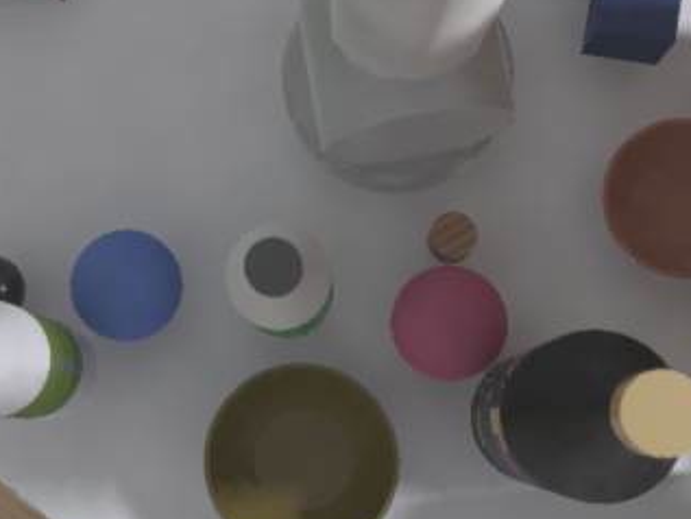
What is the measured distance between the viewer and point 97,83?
29.65 inches

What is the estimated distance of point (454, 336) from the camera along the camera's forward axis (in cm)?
66.4

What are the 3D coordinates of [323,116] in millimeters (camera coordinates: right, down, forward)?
(-12, -76, 633)

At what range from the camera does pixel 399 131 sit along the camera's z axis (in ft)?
2.066

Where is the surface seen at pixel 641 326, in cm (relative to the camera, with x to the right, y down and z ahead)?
(17.5, 3.9, 73.0)

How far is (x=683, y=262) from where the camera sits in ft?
2.365

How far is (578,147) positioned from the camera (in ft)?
2.444

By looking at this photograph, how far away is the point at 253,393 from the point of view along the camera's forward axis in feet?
2.305

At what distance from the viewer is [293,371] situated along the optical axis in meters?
0.696

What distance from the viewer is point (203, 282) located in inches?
28.94

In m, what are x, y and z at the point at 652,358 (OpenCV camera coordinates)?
(0.131, 0.043, 0.529)

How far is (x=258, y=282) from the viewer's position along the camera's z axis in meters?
0.608
